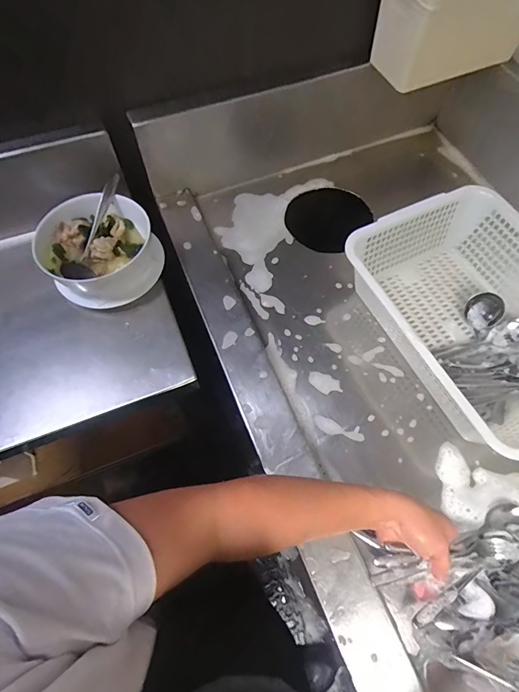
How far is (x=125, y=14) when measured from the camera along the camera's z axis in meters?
0.517

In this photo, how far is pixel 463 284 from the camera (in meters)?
0.672

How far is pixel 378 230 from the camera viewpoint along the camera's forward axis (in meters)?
0.594

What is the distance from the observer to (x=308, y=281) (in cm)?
68.5

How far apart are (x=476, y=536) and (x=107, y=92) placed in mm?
816

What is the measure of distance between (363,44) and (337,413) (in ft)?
2.143

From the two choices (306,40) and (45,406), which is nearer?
(45,406)

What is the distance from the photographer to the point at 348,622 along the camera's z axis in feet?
1.467

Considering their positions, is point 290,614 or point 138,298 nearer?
point 138,298

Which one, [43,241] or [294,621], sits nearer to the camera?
[43,241]

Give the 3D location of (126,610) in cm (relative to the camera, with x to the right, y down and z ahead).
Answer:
(-8.8, 17.4, 24.4)

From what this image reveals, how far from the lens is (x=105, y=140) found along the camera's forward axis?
60.9 cm

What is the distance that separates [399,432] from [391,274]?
286mm

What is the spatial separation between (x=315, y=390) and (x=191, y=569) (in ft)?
1.077

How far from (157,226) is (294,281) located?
26.0 centimetres

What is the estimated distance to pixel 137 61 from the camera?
603mm

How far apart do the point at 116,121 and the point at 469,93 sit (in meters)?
0.708

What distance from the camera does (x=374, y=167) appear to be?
31.97 inches

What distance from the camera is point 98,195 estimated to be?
61.5 centimetres

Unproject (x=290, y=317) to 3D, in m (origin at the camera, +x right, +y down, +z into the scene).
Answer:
(0.056, -0.050, 0.658)

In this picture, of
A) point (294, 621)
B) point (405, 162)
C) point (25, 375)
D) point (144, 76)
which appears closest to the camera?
point (25, 375)

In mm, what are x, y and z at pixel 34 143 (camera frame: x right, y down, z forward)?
(-348, -313, 572)

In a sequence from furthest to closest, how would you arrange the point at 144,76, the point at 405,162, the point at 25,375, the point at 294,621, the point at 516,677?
the point at 294,621, the point at 405,162, the point at 144,76, the point at 25,375, the point at 516,677
